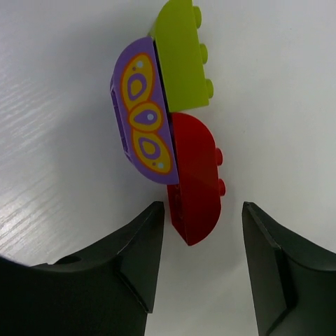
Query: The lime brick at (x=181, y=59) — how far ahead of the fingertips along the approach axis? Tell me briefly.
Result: 2.9 cm or so.
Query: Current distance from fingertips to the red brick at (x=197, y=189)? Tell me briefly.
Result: 2.6 cm away.
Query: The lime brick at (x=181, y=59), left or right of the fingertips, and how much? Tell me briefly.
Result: Should be 0.8 cm to the left.
